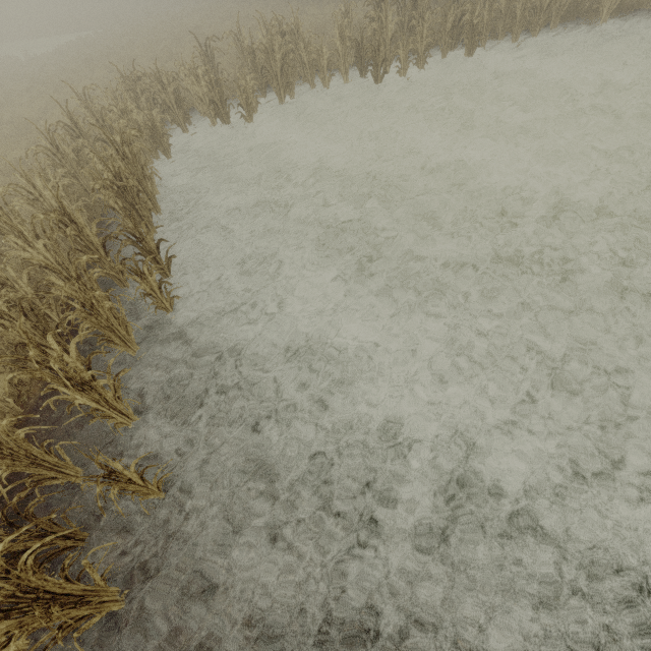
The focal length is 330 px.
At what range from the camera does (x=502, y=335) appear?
4.52 meters

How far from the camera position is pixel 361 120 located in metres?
9.48

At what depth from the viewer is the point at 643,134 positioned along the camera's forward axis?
6.97 m

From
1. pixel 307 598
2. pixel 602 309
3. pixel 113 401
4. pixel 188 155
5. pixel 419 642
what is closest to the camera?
pixel 419 642

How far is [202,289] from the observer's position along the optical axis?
5988mm

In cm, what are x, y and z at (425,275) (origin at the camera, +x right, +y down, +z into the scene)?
(168, -84, 545)

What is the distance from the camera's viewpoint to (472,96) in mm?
9234

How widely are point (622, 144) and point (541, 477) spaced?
24.9 feet

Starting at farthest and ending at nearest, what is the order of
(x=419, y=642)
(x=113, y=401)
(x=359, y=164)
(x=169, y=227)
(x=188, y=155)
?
(x=188, y=155)
(x=359, y=164)
(x=169, y=227)
(x=113, y=401)
(x=419, y=642)

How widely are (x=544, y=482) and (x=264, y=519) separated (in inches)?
117

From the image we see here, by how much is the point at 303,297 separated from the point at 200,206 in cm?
424

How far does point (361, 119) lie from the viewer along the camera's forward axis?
952cm

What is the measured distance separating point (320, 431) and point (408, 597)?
5.84 ft

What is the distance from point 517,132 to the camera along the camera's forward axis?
782cm

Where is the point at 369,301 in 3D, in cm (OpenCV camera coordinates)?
(71, -39, 525)

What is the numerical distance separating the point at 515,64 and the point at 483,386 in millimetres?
10961

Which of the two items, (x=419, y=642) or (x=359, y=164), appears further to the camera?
(x=359, y=164)

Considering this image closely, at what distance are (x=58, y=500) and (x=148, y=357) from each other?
2071mm

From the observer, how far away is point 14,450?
338cm

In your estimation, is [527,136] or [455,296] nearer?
[455,296]

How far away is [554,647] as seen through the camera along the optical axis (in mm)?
2660

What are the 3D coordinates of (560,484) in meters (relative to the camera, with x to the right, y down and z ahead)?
(2.42, 1.64, 3.35)
